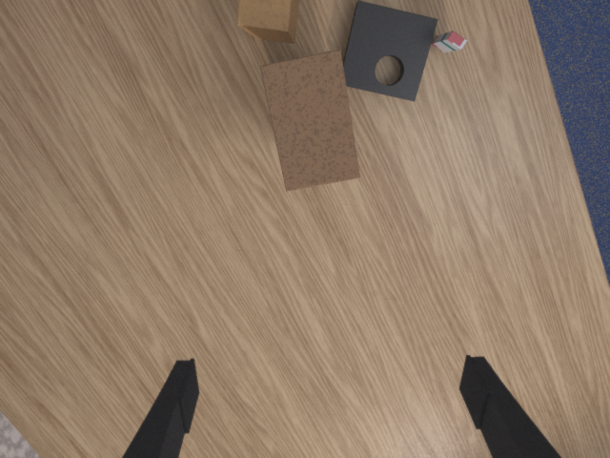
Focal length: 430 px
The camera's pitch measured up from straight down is 19 degrees.
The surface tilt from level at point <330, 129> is 0 degrees.
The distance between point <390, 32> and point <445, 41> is 6.3 centimeters.
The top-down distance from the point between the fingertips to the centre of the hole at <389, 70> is 13.0 centimeters.
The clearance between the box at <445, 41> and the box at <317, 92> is 12.1 centimeters.
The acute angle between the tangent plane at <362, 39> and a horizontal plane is 0 degrees.
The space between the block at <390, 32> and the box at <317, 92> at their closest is 0.7 centimeters.
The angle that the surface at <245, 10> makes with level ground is 0 degrees.
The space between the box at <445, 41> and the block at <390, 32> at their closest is 0.5 centimeters.
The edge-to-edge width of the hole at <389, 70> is 3.3 centimeters.
